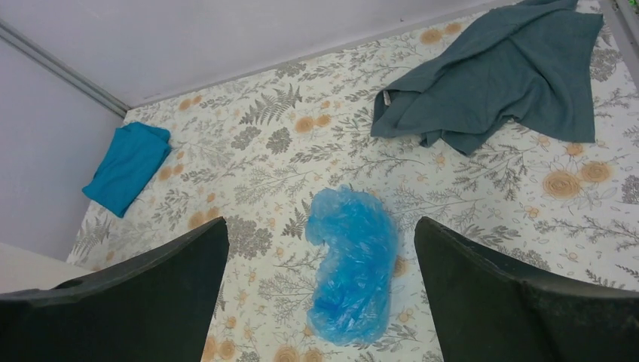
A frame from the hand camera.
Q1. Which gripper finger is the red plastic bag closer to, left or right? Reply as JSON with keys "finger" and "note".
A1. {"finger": "right", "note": "the plastic bag is blue, not red"}

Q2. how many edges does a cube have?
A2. 12

Q3. Which is nearer to us in this shot, the spot at pixel x=136, y=106 or the spot at pixel x=434, y=52?
A3. the spot at pixel x=434, y=52

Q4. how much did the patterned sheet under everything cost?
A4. Can't tell its price from a photo.

Q5. Distance of the bag at x=320, y=222 from the lens? No need to be exact.
A5. 43 cm

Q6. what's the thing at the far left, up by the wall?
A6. a folded teal cloth

